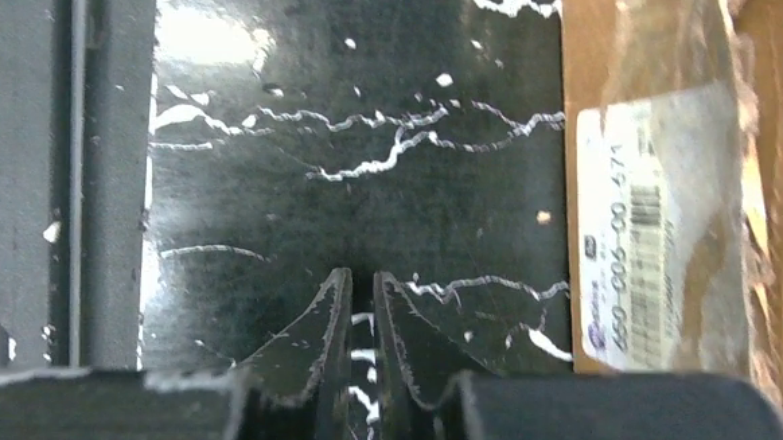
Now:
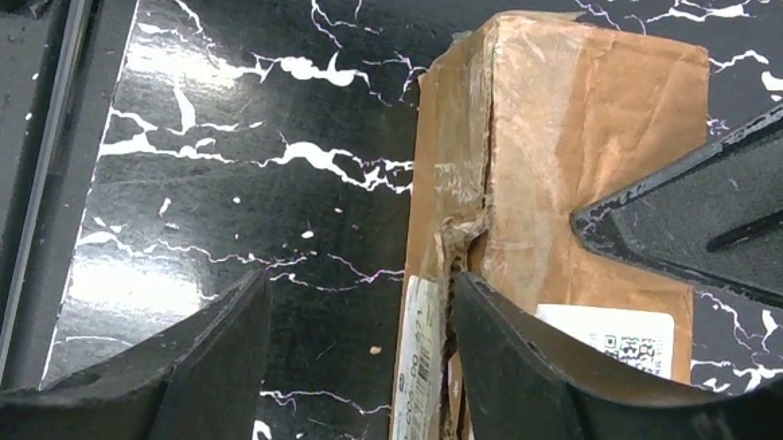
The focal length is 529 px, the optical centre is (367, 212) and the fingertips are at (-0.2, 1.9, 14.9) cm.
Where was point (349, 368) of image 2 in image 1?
[516, 243]
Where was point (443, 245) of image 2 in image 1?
[723, 6]
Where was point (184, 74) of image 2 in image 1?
out of view
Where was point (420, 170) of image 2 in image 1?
out of view
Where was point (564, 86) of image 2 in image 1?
out of view
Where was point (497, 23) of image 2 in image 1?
out of view
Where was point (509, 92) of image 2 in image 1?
out of view
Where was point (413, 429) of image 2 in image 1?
[638, 292]
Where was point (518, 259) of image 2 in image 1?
out of view
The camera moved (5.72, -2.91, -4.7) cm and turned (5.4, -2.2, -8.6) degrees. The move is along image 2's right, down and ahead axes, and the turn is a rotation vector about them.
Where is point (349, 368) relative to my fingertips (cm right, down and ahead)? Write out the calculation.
In image 1: (516, 243)
Lens distortion: small
With the camera's turn undone = (516, 243) rotated by (-5.4, 2.2, 8.6) degrees = (530, 318)
Disparity in x = 530 - 349 = 181 px
Pixels from centre = 530 - 367 = 163 px
Depth = (focal length · move right - pixels from centre · move ahead) / disparity = (529 · 5.72 - 163 · (-4.7)) / 181 = (3025.88 - (-766.1)) / 181 = 3791.98 / 181 = 21.0 cm
Right of the camera = (x - centre x) · depth / focal length = (349 - 367) · 21.0 / 529 = -0.7 cm
Down from the camera = (y - centre y) · depth / focal length = (368 - 212) · 21.0 / 529 = 6.2 cm
From the fingertips = (right, down, depth) - fingertips = (-0.7, 6.2, 21.0) - (-0.2, 1.9, 14.9) = (-0.5, 4.3, 6.1) cm
Is that point where the fingertips would close? no
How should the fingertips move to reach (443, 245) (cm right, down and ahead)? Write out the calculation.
In image 1: (723, 6)
Lens distortion: small
With the camera's turn undone = (723, 6) rotated by (-5.4, 2.2, 8.6) degrees = (766, 113)
Disparity in x = 766 - 443 = 323 px
Pixels from centre = 766 - 367 = 399 px
Depth = (focal length · move right - pixels from centre · move ahead) / disparity = (529 · 5.72 - 399 · (-4.7)) / 323 = (3025.88 - (-1875.3)) / 323 = 4901.18 / 323 = 15.2 cm
Right of the camera = (x - centre x) · depth / focal length = (443 - 367) · 15.2 / 529 = 2.2 cm
Down from the camera = (y - centre y) · depth / focal length = (245 - 212) · 15.2 / 529 = 0.9 cm
From the fingertips = (right, down, depth) - fingertips = (2.2, 0.9, 15.2) - (-0.2, 1.9, 14.9) = (2.4, -1.0, 0.3) cm
Is that point where the fingertips would close? maybe
